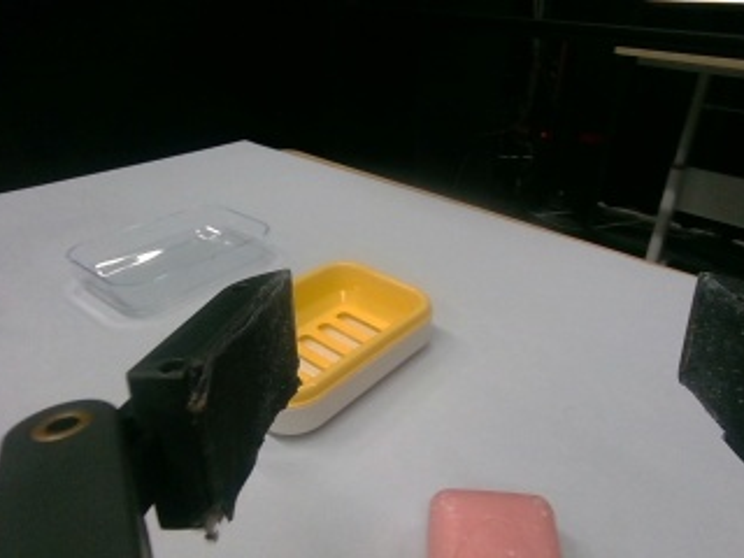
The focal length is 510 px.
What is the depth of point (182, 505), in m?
0.07
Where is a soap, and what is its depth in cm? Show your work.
Pixel: (494, 526)
Edges: (428, 523), (554, 523)
Size in pixels = 554 - 428 = 126 px
Physical size ~ 5.1 cm
Depth = focal length * physical size / size in pixels = 510 * 5.1 / 126 = 20.6 cm
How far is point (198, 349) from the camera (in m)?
0.06
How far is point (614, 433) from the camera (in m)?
0.29
